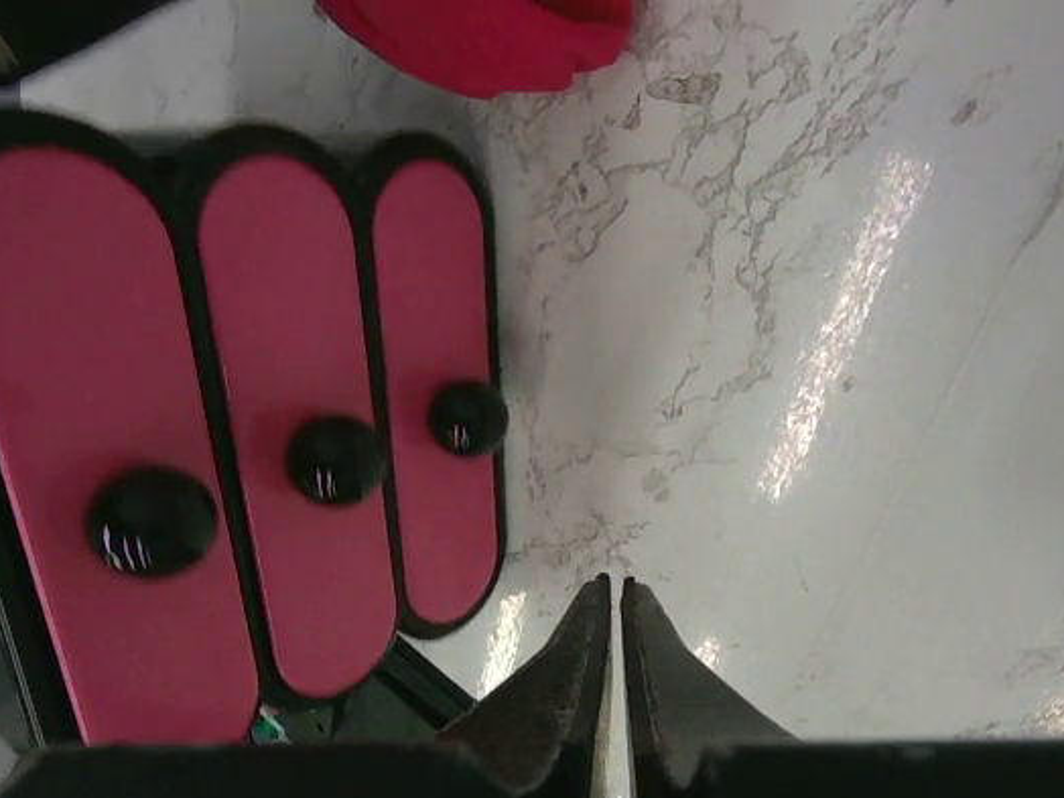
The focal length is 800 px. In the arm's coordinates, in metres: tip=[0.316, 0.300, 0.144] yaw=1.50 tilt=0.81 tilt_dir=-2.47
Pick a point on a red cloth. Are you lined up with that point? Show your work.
Red cloth: pixel (482, 49)
Spot straight below the gripper: (855, 452)
Offset right in the picture ≈ -0.105 m
Offset up in the picture ≈ 0.120 m
Picture right, in the arm's axes = (cos(yaw), sin(yaw)) = (cos(1.50), sin(1.50)) = (0.071, 0.997)
Picture up, in the arm's axes = (-sin(yaw), cos(yaw)) = (-0.997, 0.071)
Move = offset right * picture right + offset up * picture up = -0.105 * (0.071, 0.997) + 0.120 * (-0.997, 0.071) = (-0.127, -0.096) m
New position = tip + move = (0.316, 0.300) + (-0.127, -0.096) = (0.189, 0.204) m
Length of the move = sqrt((-0.127)^2 + (-0.096)^2) = 0.159 m
Lined up (within 0.02 m)? 0.159 >= 0.02, so no
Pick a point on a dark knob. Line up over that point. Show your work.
Dark knob: pixel (153, 518)
Spot straight below the gripper: (855, 452)
Offset right in the picture ≈ -0.128 m
Offset up in the picture ≈ -0.002 m
Picture right, in the arm's axes = (cos(yaw), sin(yaw)) = (cos(1.50), sin(1.50)) = (0.071, 0.997)
Picture up, in the arm's axes = (-sin(yaw), cos(yaw)) = (-0.997, 0.071)
Move = offset right * picture right + offset up * picture up = -0.128 * (0.071, 0.997) + (-0.002) * (-0.997, 0.071) = (-0.007, -0.128) m
New position = tip + move = (0.316, 0.300) + (-0.007, -0.128) = (0.309, 0.172) m
Length of the move = sqrt((-0.007)^2 + (-0.128)^2) = 0.128 m
Lined up before moving (within 0.02 m)? 0.128 >= 0.02, so no
